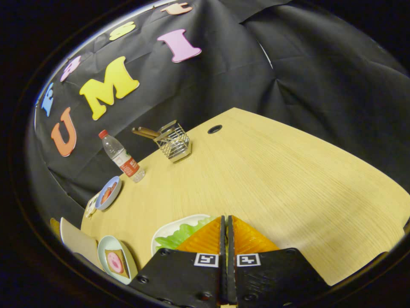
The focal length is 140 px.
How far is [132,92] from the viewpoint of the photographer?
0.600m

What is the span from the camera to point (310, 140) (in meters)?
0.209

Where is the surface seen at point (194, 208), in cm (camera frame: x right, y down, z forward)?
(-2.2, 11.0, 22.7)

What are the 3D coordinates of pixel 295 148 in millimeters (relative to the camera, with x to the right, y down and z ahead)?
(167, -12, 217)

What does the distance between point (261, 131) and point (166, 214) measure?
12.42 inches

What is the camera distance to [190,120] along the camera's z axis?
74.0 cm

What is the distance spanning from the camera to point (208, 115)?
2.453 ft

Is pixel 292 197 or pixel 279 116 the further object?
pixel 279 116

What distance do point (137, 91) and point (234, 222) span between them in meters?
0.783

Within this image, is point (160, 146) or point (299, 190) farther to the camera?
point (160, 146)

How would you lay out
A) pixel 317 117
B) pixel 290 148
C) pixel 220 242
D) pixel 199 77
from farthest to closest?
pixel 199 77 > pixel 317 117 > pixel 290 148 > pixel 220 242

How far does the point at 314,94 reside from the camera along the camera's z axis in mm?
417

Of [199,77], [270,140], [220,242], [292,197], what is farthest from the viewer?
[199,77]

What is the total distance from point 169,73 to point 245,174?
69.4cm

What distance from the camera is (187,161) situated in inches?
15.48

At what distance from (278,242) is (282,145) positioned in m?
0.208

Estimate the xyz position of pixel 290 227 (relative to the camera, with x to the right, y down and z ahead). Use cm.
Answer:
(9.5, 10.1, 11.7)

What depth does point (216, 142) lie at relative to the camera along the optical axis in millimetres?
405

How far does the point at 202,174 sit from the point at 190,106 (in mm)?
536

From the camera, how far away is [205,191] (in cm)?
25.4

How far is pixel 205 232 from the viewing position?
0.103m

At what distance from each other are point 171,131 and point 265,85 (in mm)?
618
